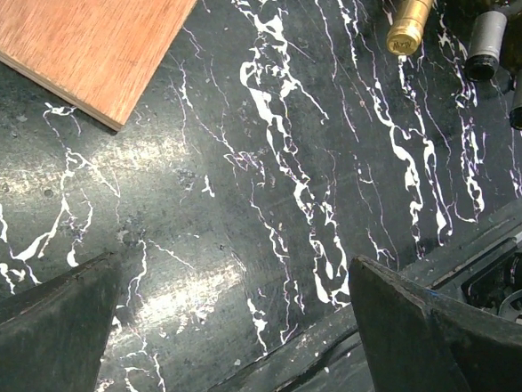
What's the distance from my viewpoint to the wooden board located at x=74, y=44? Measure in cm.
22.5 cm

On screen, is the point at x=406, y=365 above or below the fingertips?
below

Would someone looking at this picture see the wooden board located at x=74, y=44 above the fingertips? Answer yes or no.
yes

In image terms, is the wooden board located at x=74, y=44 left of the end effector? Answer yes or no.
yes

